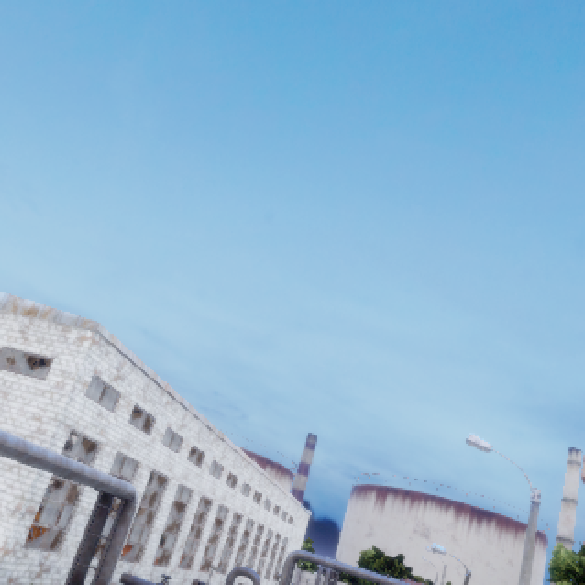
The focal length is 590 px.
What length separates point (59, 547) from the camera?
80.8 feet

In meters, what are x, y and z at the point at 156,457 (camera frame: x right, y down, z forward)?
(-7.86, 9.61, 32.27)

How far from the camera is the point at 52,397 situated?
2372 cm

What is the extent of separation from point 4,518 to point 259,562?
45107 mm

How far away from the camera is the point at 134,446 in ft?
97.3

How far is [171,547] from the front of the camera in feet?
120

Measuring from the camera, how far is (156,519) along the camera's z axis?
110 feet

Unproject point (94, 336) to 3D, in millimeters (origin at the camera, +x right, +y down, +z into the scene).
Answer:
(-8720, 2073, 24856)

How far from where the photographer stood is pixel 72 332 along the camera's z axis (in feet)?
82.1

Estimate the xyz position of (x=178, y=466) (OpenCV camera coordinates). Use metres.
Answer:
(-7.23, 11.09, 35.34)

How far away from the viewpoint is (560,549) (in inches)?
1290

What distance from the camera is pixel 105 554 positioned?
20.1 meters

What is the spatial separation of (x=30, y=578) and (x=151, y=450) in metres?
9.77

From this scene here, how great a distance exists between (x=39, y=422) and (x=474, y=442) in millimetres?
16997

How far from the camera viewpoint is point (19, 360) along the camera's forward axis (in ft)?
117
